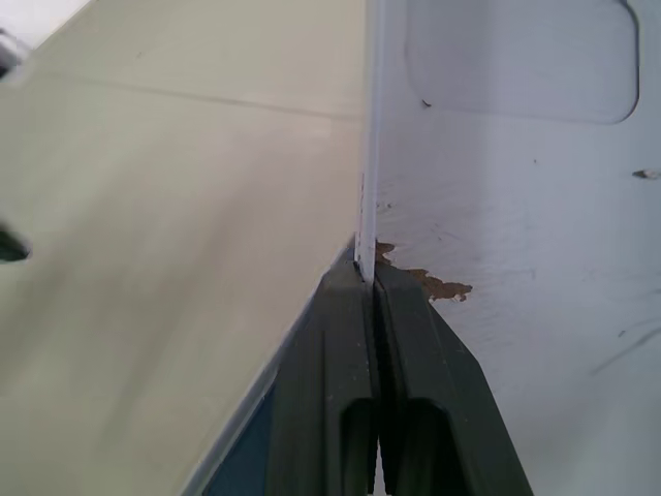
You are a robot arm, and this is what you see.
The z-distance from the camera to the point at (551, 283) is 0.12 metres.
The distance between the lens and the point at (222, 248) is 0.27 metres.
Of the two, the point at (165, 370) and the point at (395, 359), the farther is the point at (165, 370).
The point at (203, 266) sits 0.27 metres from the camera.
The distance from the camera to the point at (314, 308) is 0.07 metres.
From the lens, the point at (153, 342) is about 0.25 metres away.
